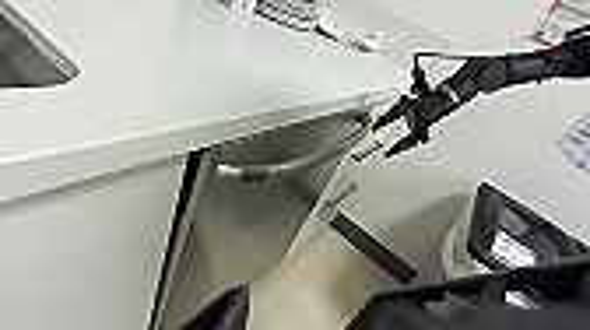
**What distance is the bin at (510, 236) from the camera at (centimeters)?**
Approximately 86.5 centimeters.

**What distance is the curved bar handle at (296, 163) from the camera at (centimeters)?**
Approximately 54.7 centimeters.

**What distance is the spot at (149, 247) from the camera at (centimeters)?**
Approximately 49.2 centimeters.

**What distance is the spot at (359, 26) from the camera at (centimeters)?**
Approximately 133.5 centimeters.

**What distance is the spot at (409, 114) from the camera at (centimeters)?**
Approximately 67.0 centimeters.

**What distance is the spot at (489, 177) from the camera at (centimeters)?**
Approximately 125.4 centimeters.

